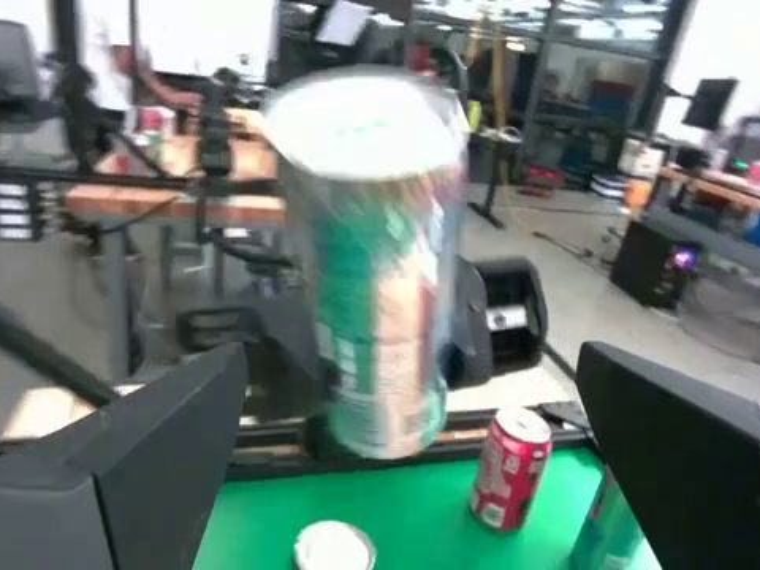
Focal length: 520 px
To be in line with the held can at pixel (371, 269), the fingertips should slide 1.2 cm to the left.
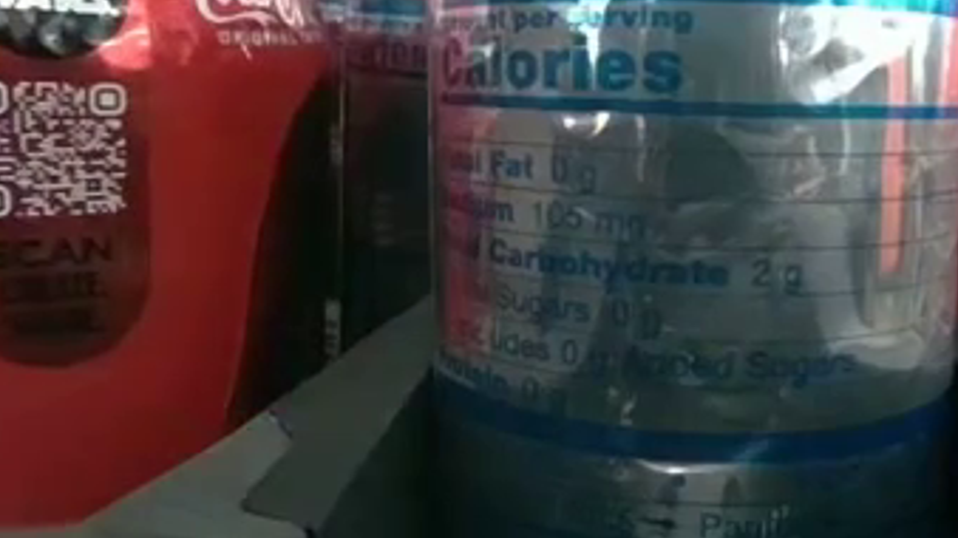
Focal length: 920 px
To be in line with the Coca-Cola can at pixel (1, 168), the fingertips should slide 6.4 cm to the left.
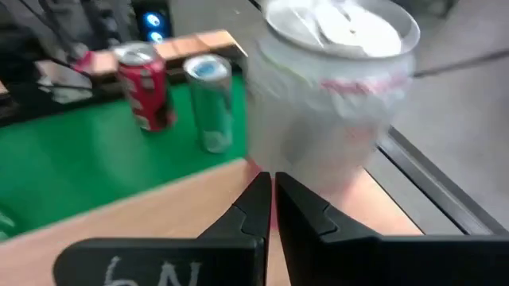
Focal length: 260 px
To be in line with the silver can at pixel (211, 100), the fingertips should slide 5.7 cm to the left.
